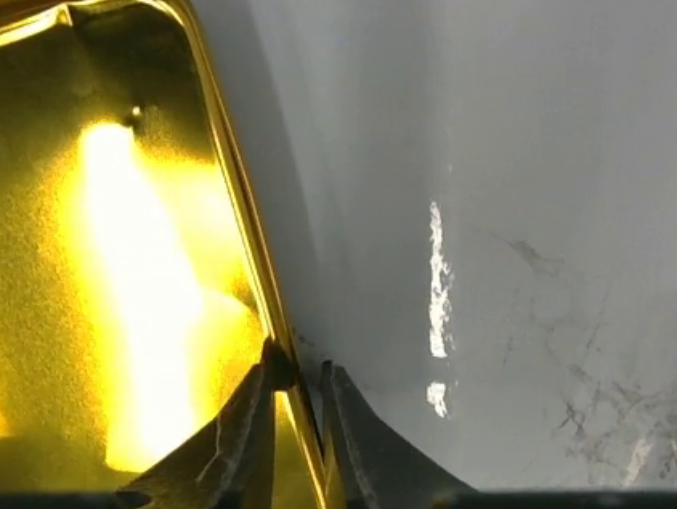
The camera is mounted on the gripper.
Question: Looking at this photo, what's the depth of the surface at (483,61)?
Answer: 13.1 centimetres

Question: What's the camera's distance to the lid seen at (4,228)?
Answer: 13.9 centimetres

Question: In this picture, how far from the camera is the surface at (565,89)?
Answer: 13.3 centimetres

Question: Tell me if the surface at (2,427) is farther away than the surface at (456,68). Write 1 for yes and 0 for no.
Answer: 1

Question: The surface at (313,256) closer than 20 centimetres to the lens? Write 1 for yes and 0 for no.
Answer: 1

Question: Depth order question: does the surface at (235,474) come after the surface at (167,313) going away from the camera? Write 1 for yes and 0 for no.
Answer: 0

